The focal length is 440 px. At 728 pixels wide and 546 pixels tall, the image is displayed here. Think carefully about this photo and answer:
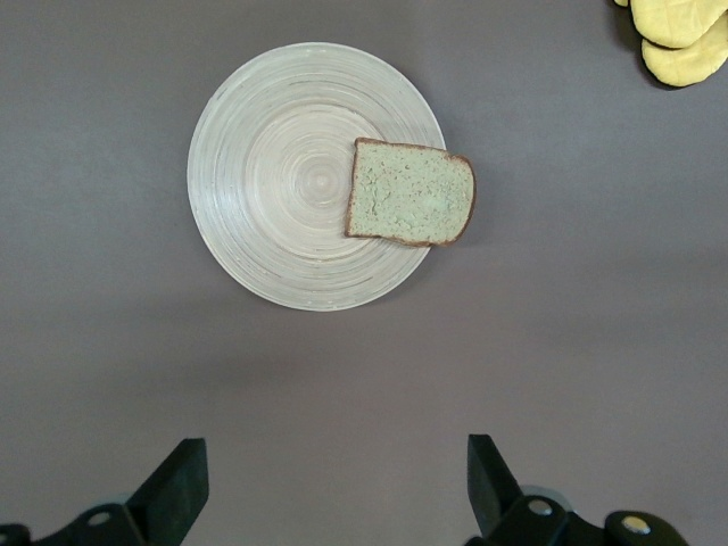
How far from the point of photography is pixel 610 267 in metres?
0.555

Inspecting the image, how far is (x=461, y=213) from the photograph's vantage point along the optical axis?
0.482 meters

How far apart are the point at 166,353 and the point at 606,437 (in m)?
0.600

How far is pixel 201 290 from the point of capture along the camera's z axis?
1.862ft

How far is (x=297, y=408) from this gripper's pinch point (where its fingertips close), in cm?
44.7

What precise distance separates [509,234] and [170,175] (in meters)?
0.429

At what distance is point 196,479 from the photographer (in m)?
0.143

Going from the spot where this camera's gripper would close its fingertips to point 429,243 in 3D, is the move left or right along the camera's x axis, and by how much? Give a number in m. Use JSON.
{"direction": "right", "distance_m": 0.080}

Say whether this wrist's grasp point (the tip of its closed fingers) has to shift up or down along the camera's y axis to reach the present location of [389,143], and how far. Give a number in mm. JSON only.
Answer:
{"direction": "up", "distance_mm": 215}

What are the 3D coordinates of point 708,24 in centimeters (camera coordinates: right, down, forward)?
(37.5, -27.9, 48.4)

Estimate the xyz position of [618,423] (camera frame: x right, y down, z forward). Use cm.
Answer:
(33.7, 19.6, 58.7)

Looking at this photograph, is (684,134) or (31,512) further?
(31,512)

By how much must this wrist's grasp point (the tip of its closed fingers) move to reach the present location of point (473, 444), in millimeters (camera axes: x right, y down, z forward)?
(44, -9, -24)

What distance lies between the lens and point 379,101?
505 mm

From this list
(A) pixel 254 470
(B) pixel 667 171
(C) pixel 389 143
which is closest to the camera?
(C) pixel 389 143

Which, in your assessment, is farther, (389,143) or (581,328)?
(581,328)

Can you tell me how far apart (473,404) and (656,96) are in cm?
44.1

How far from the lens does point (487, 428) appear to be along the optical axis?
590mm

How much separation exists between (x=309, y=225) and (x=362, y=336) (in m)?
0.157

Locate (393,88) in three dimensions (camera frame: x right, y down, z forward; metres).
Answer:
(0.029, -0.214, 0.495)

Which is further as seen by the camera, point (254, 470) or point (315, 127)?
point (254, 470)

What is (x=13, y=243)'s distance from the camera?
1.823 ft

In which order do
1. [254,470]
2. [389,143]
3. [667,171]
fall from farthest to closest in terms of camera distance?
1. [254,470]
2. [667,171]
3. [389,143]

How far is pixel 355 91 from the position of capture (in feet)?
1.656

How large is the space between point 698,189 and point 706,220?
0.131 ft

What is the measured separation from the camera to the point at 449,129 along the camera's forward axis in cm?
53.5

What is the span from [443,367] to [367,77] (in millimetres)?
367
